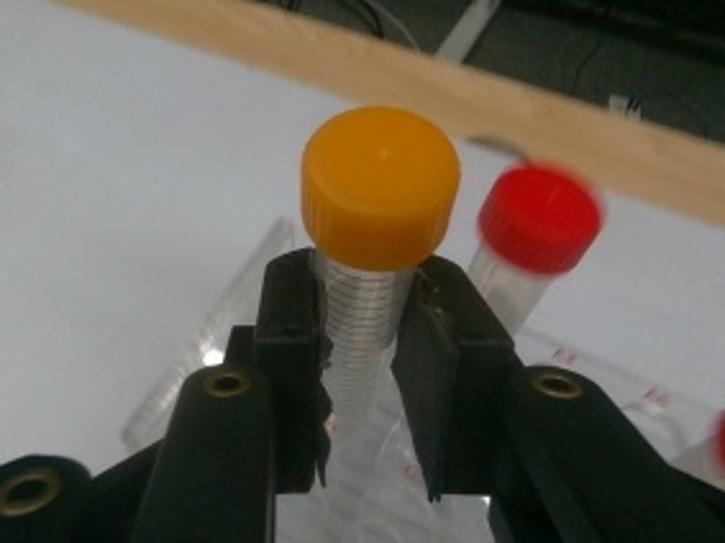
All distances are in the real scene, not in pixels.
> Say how far the spot at pixel x=229, y=226 is from the spot at pixel x=669, y=88. Answer in a sentence.
The actual distance between the spot at pixel x=229, y=226 and the spot at pixel x=669, y=88 is close to 151.6 centimetres.
> Which one is closer to the lens, the spot at pixel x=311, y=367 or the spot at pixel x=531, y=75, in this image? Answer in a sentence.
The spot at pixel x=311, y=367 and the spot at pixel x=531, y=75 differ in depth, and the closer of them is the spot at pixel x=311, y=367.
> Compute the depth of the spot at pixel x=98, y=439 in camera coordinates. Answer in a sentence.
Along the camera's viewing axis, the spot at pixel x=98, y=439 is 19.1 centimetres out.
> What's the distance from my viewpoint to the spot at pixel x=669, y=88? Answer in a sentence.
Along the camera's viewing axis, the spot at pixel x=669, y=88 is 145.6 centimetres out.
